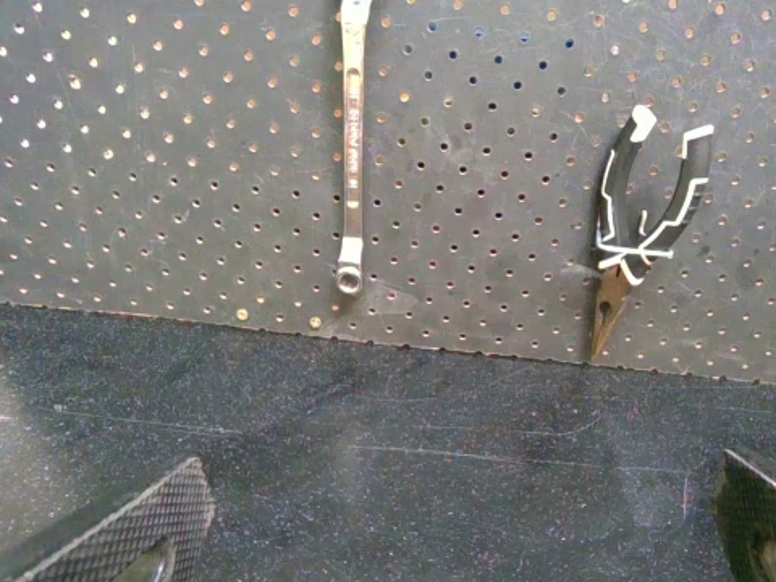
**For alignment with the wrench located at x=353, y=146, what lateral step should the arm take? Round it.**
Left: 3 in

**Determine, in the wrist camera frame, whether the TCP must shift up or down to point straight at the wrench located at x=353, y=146.**
Up

**How far away does the wrench located at x=353, y=146 sit from the point where this was shot? Round it.**
12 in

